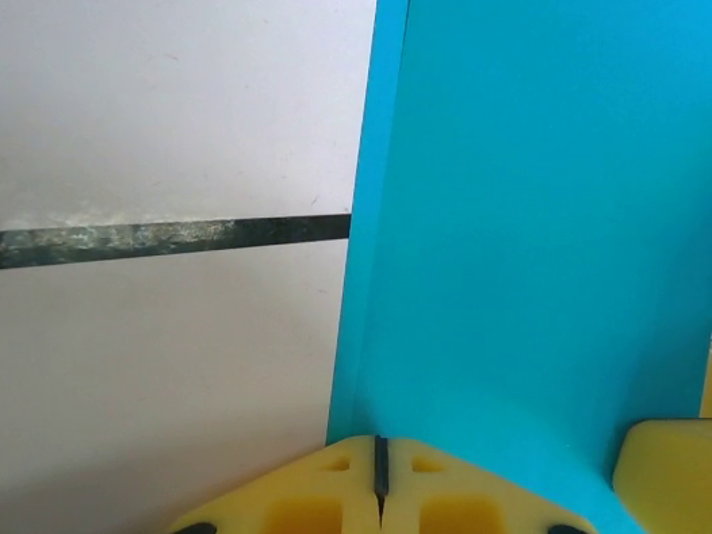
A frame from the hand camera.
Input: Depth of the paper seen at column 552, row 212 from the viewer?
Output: 10.5 cm
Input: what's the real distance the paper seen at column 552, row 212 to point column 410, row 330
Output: 3.7 cm
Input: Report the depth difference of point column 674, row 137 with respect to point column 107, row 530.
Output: 4.5 cm
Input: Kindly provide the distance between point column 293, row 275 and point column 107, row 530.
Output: 4.1 cm
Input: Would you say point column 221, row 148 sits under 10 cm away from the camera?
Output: Yes
